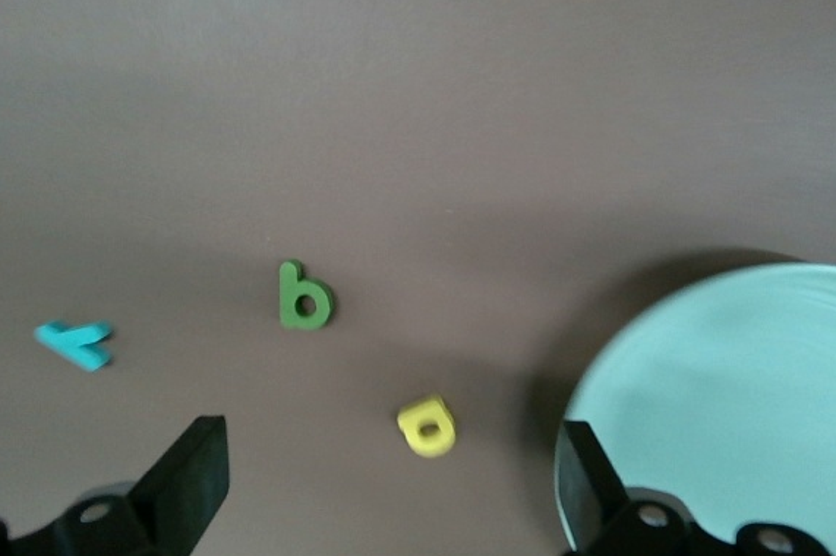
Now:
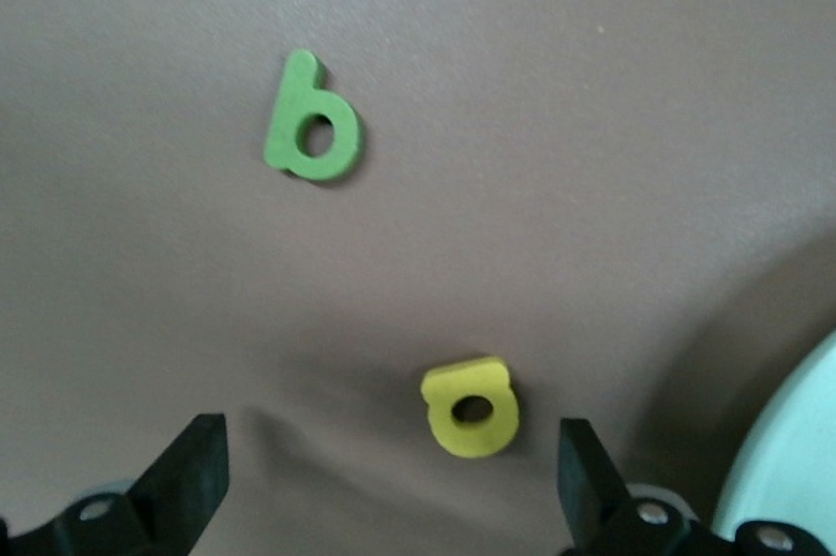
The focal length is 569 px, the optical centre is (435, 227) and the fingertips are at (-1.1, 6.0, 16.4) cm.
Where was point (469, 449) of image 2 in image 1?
[431, 453]
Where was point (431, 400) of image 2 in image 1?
[404, 428]
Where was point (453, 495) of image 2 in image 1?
[429, 476]
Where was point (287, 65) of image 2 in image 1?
[280, 271]
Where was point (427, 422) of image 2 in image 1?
[405, 440]
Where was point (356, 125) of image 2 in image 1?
[327, 297]
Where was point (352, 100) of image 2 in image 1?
[321, 279]
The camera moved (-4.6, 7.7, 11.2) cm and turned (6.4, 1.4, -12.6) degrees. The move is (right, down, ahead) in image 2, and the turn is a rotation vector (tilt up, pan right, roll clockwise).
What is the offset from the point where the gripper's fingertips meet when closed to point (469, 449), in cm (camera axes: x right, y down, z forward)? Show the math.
Same point in image 1: (431, 453)
Lens distortion: small
Corrected for the turn = (431, 453) rotated by (-6.4, -1.4, 12.6) degrees = (358, 522)
Shift in x = 358 − 469 = -111 px
Pixels from centre = 358 − 435 = -77 px
Depth = (focal length × move right − pixels from centre × move ahead) / shift = (569 × (-4.6) − (-77) × 11.2) / (-111) = (-2617.4 − (-862.4)) / (-111) = -1755 / (-111) = 15.8 cm
Right of the camera = (x − centre x) × depth / focal length = (469 − 435) × 15.8 / 569 = 0.9 cm
Down from the camera = (y − centre y) × depth / focal length = (449 − 227) × 15.8 / 569 = 6.2 cm
Offset = (right, down, depth) − fingertips = (0.9, 6.2, 15.8) − (-1.1, 6.0, 16.4) = (2.0, 0.2, -0.6) cm
If I closed now, would that point be between the fingertips? maybe
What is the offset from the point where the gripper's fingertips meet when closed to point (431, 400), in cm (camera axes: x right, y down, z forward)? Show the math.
Same point in image 1: (404, 428)
Lens distortion: small
Corrected for the turn = (404, 428) rotated by (-6.4, -1.4, 12.6) degrees = (336, 489)
Shift in x = 336 − 431 = -95 px
Pixels from centre = 336 − 435 = -99 px
Depth = (focal length × move right − pixels from centre × move ahead) / shift = (569 × (-4.6) − (-99) × 11.2) / (-95) = (-2617.4 − (-1108.8)) / (-95) = -1508.6 / (-95) = 15.9 cm
Right of the camera = (x − centre x) × depth / focal length = (431 − 435) × 15.9 / 569 = -0.1 cm
Down from the camera = (y − centre y) × depth / focal length = (400 − 227) × 15.9 / 569 = 4.8 cm
Offset = (right, down, depth) − fingertips = (-0.1, 4.8, 15.9) − (-1.1, 6.0, 16.4) = (1.0, -1.2, -0.5) cm
If I closed now, would that point be between the fingertips? maybe
